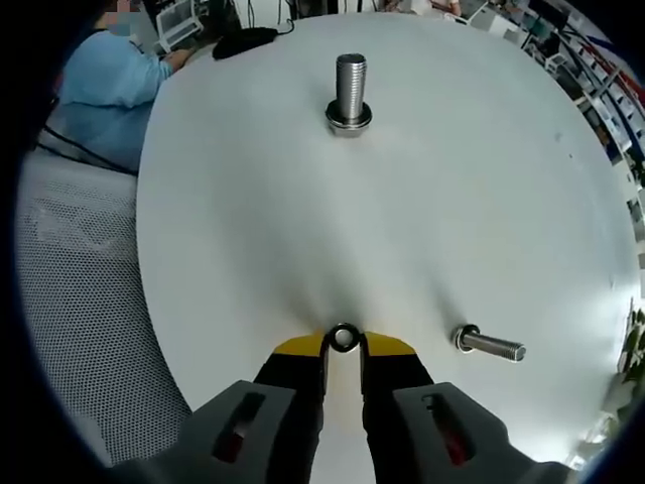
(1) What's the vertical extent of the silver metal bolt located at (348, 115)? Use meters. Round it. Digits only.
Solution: 0.07
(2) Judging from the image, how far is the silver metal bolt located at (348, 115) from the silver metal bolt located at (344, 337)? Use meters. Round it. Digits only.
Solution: 0.15
